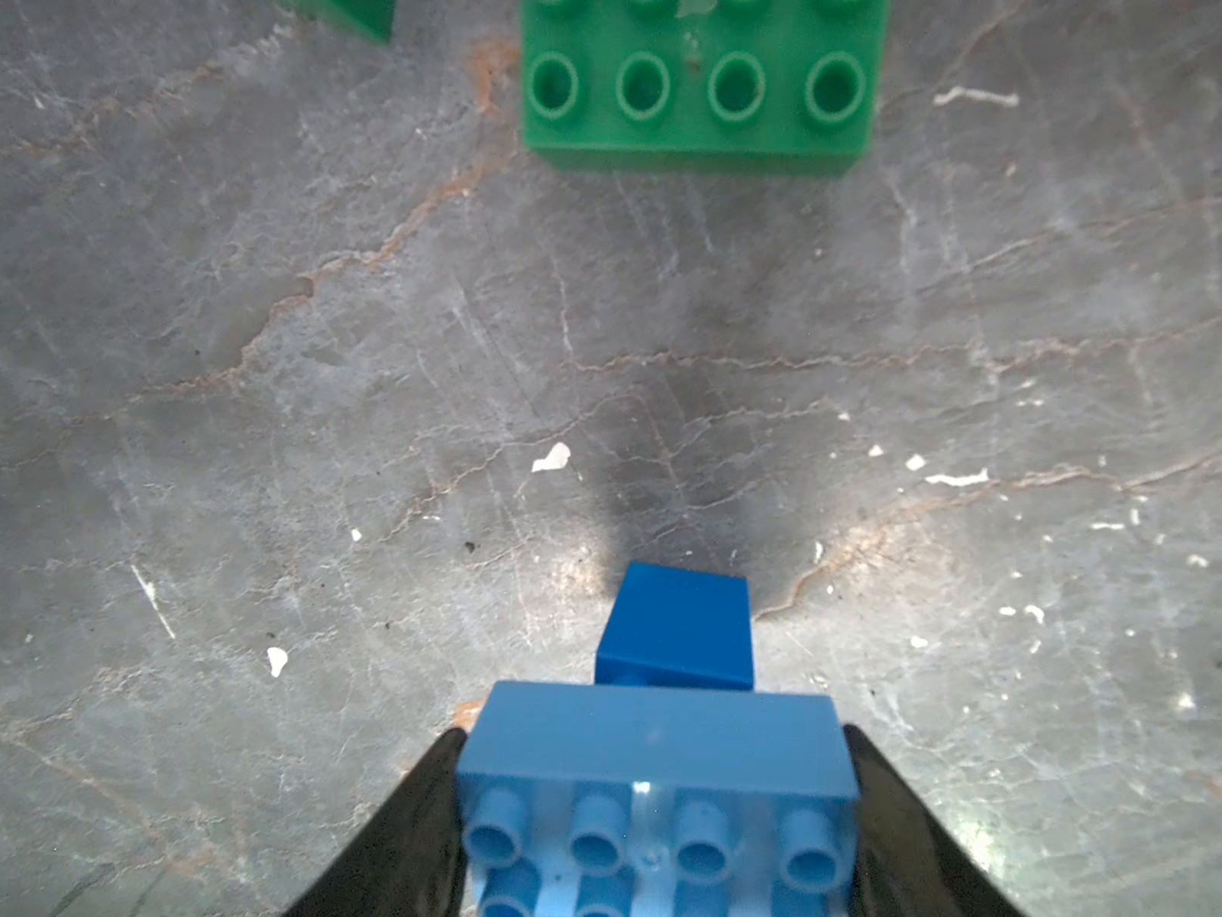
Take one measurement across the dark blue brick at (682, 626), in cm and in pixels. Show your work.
Physical span ≈ 3.2 cm
Opposite edges: (607, 623), (751, 629)
Span in pixels = √((751 - 607)² + (629 - 623)²) = 144 px
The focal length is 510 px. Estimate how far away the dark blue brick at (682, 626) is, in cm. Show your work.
Depth = focal length × physical span / span in pixels = 510 × 3.2 / 144 = 11.3 cm
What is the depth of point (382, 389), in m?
0.135
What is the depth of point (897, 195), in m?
0.107
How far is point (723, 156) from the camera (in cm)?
9.5
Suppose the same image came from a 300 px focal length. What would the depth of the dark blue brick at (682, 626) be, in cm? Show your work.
Depth = focal length × physical span / span in pixels = 300 × 3.2 / 144 = 6.7 cm
